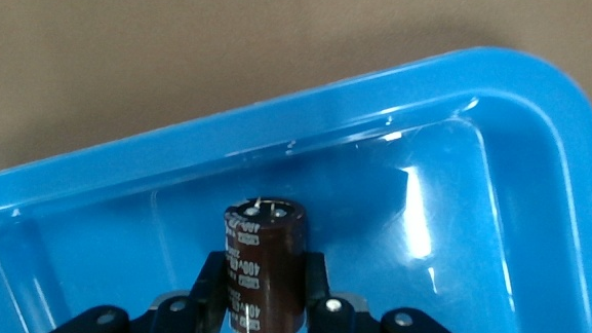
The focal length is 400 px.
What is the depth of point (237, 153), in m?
0.128
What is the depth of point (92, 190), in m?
0.136
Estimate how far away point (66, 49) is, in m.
0.162
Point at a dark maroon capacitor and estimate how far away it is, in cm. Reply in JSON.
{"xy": [265, 227], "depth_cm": 13.3}
